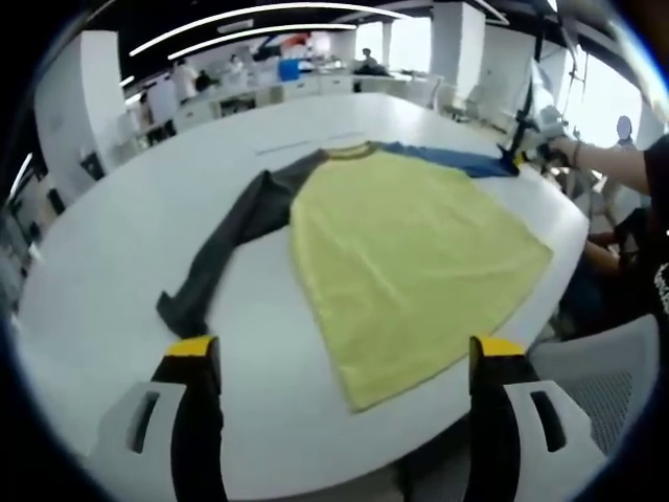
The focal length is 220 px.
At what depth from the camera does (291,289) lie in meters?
0.23

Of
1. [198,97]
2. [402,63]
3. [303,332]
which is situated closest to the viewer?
[303,332]

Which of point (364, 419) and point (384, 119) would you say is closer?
point (364, 419)

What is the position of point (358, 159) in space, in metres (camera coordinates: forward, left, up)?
(0.408, -0.030, 0.168)

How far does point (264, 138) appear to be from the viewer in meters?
0.52

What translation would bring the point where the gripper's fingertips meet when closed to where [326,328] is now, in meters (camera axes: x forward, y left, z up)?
(0.072, 0.012, -0.026)

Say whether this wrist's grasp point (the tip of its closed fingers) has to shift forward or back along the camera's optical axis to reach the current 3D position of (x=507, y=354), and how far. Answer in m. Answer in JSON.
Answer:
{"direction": "back", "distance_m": 0.053}

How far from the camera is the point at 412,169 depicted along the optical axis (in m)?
0.39

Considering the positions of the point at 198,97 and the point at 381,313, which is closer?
the point at 381,313

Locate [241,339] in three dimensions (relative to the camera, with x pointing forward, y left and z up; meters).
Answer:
(0.186, 0.097, -0.090)

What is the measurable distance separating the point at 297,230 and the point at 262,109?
83.3 cm

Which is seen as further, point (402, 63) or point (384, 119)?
point (402, 63)

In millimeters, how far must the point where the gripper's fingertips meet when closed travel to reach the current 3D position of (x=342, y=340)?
73

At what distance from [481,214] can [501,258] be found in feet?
0.29

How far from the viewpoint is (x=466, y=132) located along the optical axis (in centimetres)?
62.1

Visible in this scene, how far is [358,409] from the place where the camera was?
0.15 metres

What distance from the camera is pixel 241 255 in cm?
25.6

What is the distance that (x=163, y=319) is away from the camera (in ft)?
0.58

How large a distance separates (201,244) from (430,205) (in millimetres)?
341

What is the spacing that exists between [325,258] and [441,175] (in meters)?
0.28

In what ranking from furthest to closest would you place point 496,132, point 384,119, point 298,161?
point 496,132
point 384,119
point 298,161

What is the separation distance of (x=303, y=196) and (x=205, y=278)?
0.610ft

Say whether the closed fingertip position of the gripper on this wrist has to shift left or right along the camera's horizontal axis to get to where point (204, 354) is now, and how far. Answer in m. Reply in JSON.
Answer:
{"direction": "left", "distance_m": 0.058}

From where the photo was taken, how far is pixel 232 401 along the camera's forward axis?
143 mm

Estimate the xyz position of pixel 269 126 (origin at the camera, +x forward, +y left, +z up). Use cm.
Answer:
(60.5, 23.4, 38.2)

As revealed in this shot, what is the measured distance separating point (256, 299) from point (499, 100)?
503.4cm

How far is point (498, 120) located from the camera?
3.10 metres
